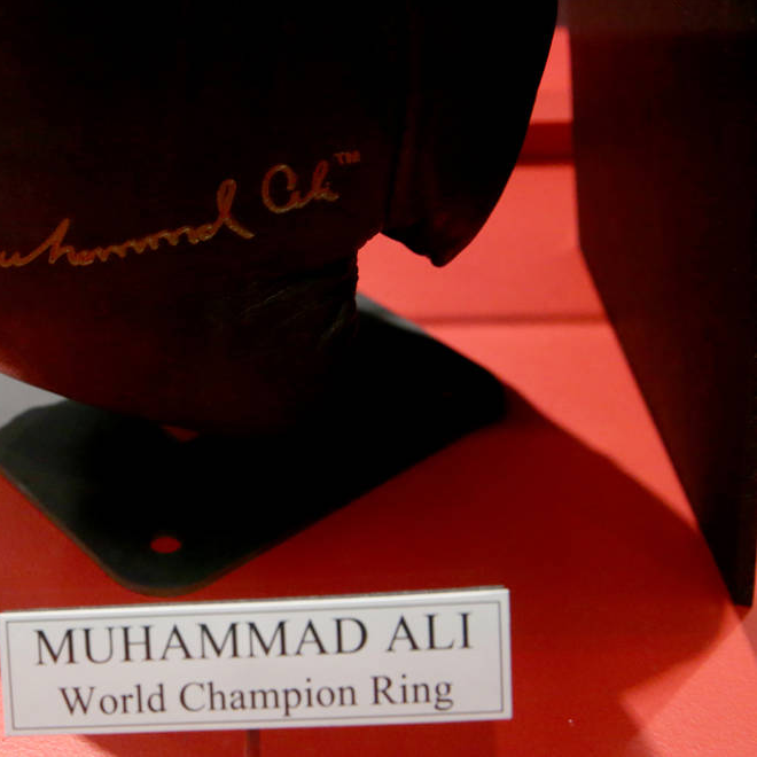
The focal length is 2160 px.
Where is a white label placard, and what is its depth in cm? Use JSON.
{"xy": [259, 664], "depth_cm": 40.7}
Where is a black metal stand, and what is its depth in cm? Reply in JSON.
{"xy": [202, 475], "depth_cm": 50.6}
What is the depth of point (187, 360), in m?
0.467
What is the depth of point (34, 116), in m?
0.433
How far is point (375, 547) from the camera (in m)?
0.496
